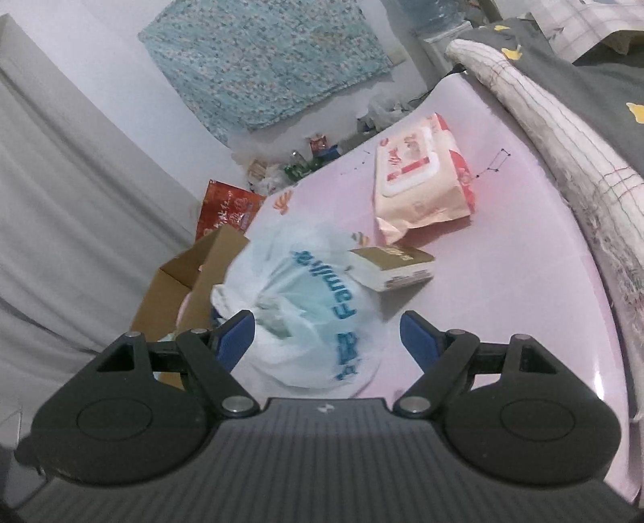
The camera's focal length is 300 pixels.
Comparing pixel (572, 277) and pixel (521, 193), the more distant object is pixel (521, 193).
From where the picture was taken, pixel (365, 25) is about 1374 mm away.
Of pixel (522, 219) and pixel (231, 59), the one nearer the lens is pixel (522, 219).
